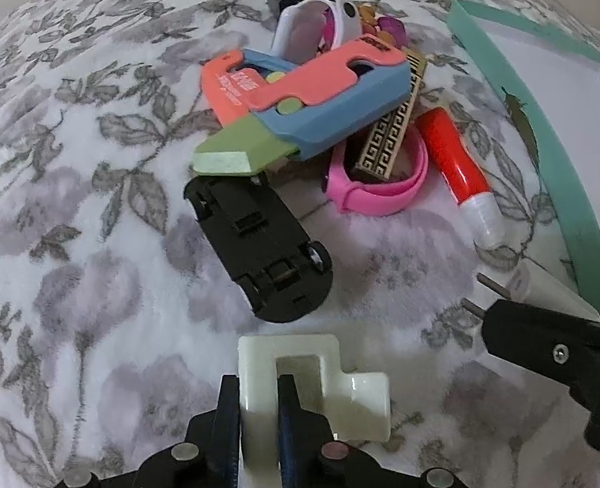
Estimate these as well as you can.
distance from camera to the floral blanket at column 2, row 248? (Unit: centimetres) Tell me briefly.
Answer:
Approximately 16 centimetres.
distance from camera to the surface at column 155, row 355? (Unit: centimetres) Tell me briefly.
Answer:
Approximately 13 centimetres.
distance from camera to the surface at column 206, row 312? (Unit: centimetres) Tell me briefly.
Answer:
Approximately 14 centimetres.
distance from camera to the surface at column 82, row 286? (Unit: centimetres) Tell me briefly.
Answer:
Approximately 15 centimetres.
